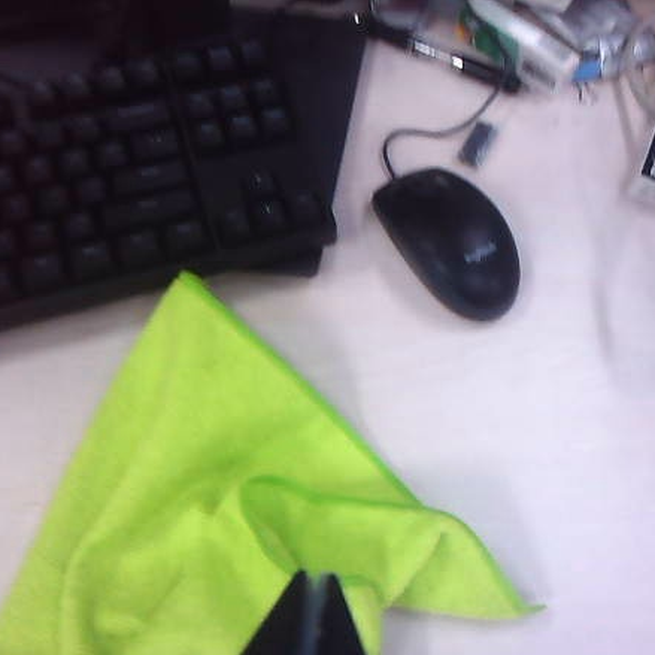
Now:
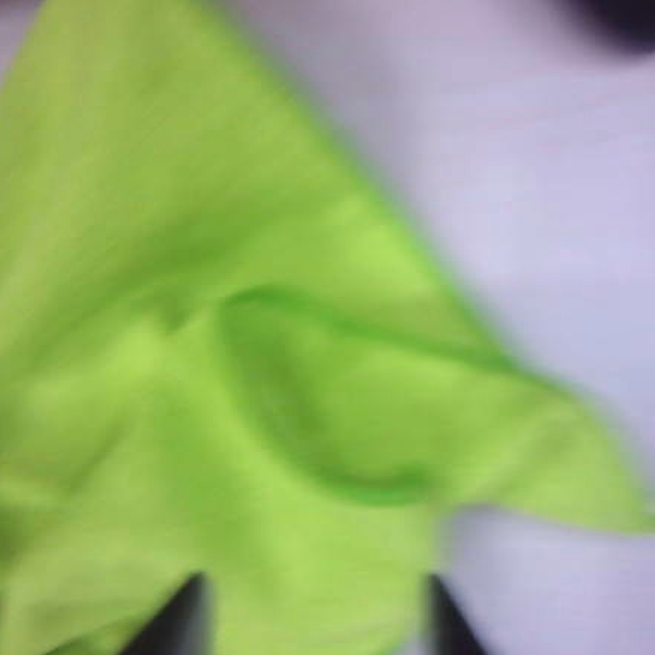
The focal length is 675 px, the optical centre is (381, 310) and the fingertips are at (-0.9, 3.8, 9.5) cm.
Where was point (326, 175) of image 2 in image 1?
[304, 405]
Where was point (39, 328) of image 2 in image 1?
[135, 514]
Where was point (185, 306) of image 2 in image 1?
[220, 495]
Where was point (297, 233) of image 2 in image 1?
[288, 442]
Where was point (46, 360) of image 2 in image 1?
[136, 536]
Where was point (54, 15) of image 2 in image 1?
[154, 330]
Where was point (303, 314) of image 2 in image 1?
[293, 489]
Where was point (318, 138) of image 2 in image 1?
[299, 384]
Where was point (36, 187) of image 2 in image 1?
[137, 429]
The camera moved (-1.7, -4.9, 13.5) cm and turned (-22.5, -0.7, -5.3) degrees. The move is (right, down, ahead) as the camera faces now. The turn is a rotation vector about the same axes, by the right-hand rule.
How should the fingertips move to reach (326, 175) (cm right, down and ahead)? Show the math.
Same point in image 1: (304, 405)
Lens distortion: small
With the camera's turn undone = (304, 405) rotated by (22.5, 0.7, 5.3) degrees = (315, 129)
Parallax in y = 129 - 175 = -46 px
Pixels from centre = 129 - 310 = -181 px
Depth = (focal length · move down - pixels from centre · move ahead) / parallax = (675 · (-4.9) - (-181) · 13.5) / (-46) = (-3307.5 - (-2443.5)) / (-46) = -864 / (-46) = 18.8 cm
Right of the camera = (x - centre x) · depth / focal length = (326 - 381) · 18.8 / 675 = -1.5 cm
Down from the camera = (y - centre y) · depth / focal length = (175 - 310) · 18.8 / 675 = -3.8 cm
Offset = (right, down, depth) - fingertips = (-1.5, -3.8, 18.8) - (-0.9, 3.8, 9.5) = (-0.6, -7.6, 9.3) cm
Between the fingers? no
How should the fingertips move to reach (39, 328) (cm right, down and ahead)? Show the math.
Same point in image 1: (135, 514)
Lens distortion: small
With the camera's turn undone = (135, 514) rotated by (22.5, 0.7, 5.3) degrees = (147, 221)
Parallax in x = 147 - 39 = 108 px
Pixels from centre = 147 - 381 = -234 px
Depth = (focal length · move right - pixels from centre · move ahead) / parallax = (675 · (-1.7) - (-234) · 13.5) / 108 = (-1147.5 - (-3159)) / 108 = 2011.5 / 108 = 18.6 cm
Right of the camera = (x - centre x) · depth / focal length = (39 - 381) · 18.6 / 675 = -9.4 cm
Down from the camera = (y - centre y) · depth / focal length = (328 - 310) · 18.6 / 675 = 0.5 cm
Offset = (right, down, depth) - fingertips = (-9.4, 0.5, 18.6) - (-0.9, 3.8, 9.5) = (-8.5, -3.3, 9.1) cm
Between the fingers? no
